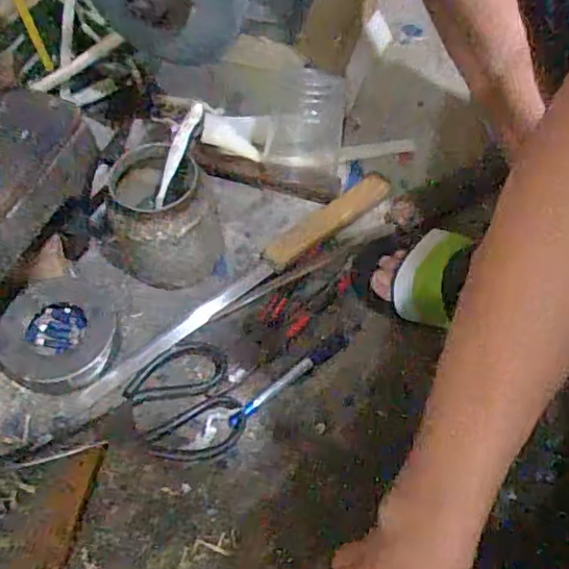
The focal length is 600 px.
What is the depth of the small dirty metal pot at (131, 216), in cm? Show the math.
Opposite edges: (158, 142), (158, 288)
True size across the view: about 14.4 cm
Apparent size = 288 - 142 = 146 px
Distance from the camera = focal length * true size / apparent size = 600 * 14.4 / 146 = 59.2 cm
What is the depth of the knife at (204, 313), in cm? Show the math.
Opposite edges: (80, 396), (387, 179)
True size across the view: about 38.7 cm
Apparent size = sqrt((387 - 80)^2 + (396 - 179)^2) = 376 px
Distance from the camera = focal length * true size / apparent size = 600 * 38.7 / 376 = 61.8 cm
